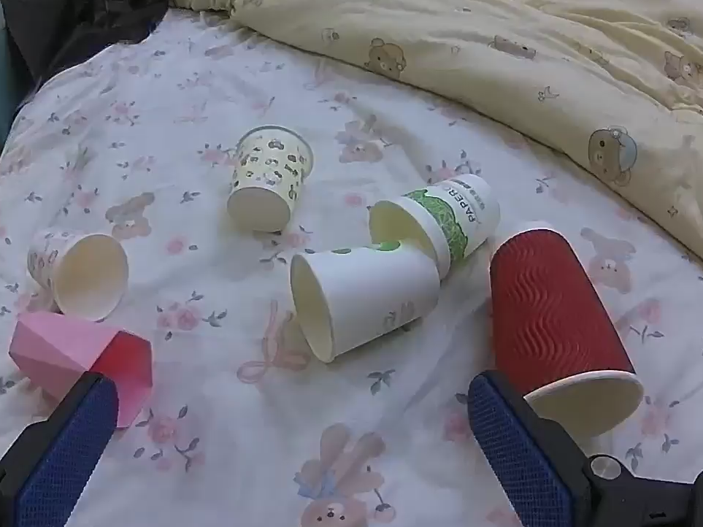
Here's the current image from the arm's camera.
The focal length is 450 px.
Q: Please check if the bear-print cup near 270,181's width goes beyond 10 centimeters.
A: No.
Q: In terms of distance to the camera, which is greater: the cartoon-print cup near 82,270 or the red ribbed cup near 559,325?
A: cartoon-print cup
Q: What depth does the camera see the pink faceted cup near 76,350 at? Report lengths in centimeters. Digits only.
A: 25
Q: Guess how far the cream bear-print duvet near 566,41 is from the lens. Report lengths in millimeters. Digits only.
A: 443
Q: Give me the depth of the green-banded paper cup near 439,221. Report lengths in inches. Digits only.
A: 11
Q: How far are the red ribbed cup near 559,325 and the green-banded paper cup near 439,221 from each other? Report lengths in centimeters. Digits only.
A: 11
